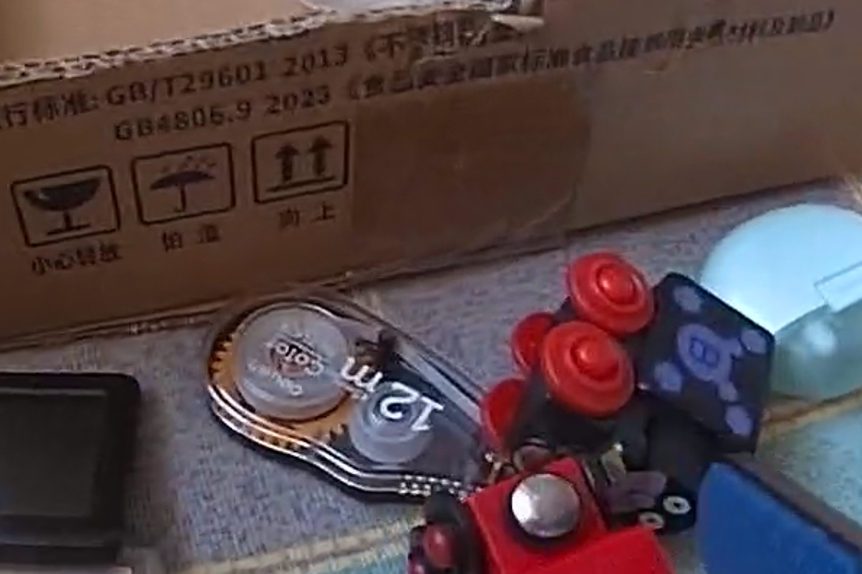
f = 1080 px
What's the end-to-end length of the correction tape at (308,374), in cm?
6.4 cm

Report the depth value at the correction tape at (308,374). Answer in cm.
22.5 cm

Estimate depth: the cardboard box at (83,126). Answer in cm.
19.8 cm

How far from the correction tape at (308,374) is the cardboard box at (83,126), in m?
0.070 m

